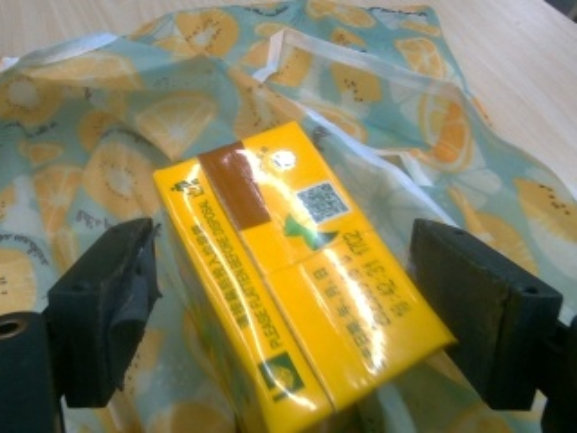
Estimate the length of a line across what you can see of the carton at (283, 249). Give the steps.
Real span ≈ 6.2 cm
Edge pixels: (233, 145), (356, 402)
Apparent span = sqrt((356 - 233)^2 + (402 - 145)^2) = 285 px
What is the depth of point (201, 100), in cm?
18.7
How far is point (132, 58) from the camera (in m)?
0.187
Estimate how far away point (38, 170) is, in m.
0.196
